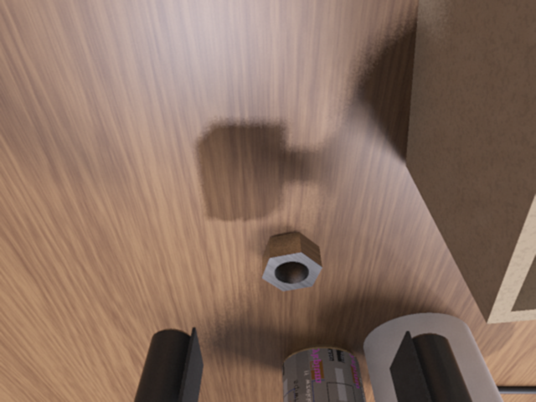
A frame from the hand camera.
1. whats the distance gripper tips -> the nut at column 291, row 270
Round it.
About 0.07 metres from the nut at column 291, row 270.
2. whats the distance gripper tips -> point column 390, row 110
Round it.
About 0.09 metres from point column 390, row 110.
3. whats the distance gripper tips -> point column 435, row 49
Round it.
About 0.10 metres from point column 435, row 49.
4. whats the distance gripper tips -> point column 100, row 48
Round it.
About 0.12 metres from point column 100, row 48.
